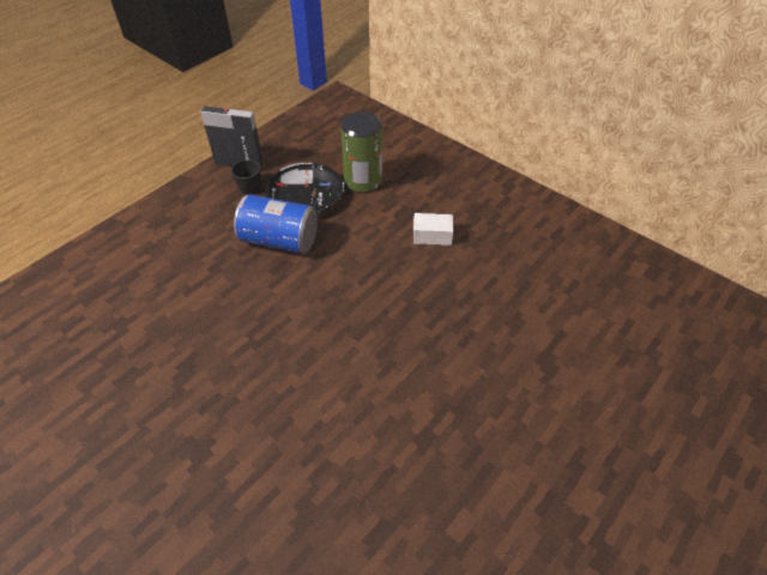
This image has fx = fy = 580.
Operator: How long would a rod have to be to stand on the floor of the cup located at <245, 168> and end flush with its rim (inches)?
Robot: About 1.6 in.
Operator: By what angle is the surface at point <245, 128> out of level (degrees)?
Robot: About 90°.
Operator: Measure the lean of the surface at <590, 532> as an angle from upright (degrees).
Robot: About 90°.
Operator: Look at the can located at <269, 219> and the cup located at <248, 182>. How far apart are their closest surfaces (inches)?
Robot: About 2.2 in.
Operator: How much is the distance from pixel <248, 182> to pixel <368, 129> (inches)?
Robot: About 8.7 in.
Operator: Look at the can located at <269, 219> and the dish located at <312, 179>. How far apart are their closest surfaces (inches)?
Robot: About 0.4 in.
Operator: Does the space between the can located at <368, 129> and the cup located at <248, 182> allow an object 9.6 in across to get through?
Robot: No.
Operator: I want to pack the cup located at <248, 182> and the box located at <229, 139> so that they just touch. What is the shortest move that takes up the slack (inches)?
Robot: About 0.9 in.
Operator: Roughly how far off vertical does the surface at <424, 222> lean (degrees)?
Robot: About 90°.
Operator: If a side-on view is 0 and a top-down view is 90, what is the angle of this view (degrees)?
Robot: About 51°.
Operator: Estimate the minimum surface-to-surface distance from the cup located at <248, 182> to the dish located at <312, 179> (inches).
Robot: About 0.5 in.
